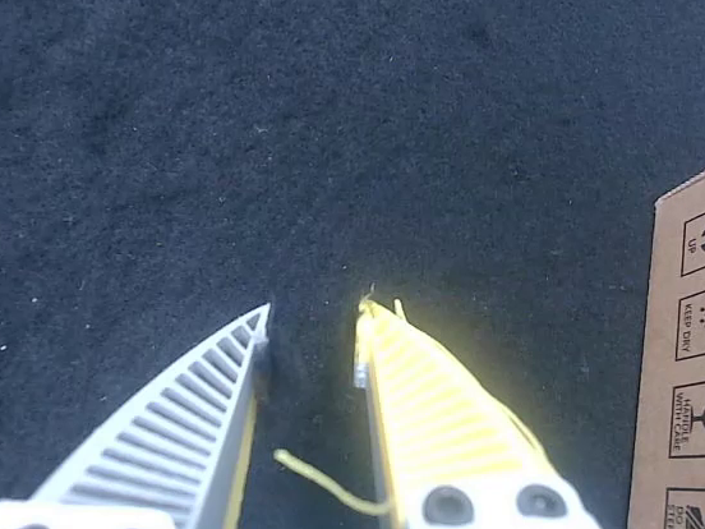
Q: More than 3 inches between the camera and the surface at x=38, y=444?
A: Yes
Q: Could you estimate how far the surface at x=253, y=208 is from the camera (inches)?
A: 7.6 inches
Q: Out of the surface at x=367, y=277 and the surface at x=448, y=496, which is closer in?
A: The surface at x=448, y=496
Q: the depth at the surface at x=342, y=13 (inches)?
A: 9.4 inches
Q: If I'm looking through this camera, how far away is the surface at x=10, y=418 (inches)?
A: 6.0 inches
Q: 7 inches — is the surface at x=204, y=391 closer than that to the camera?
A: Yes
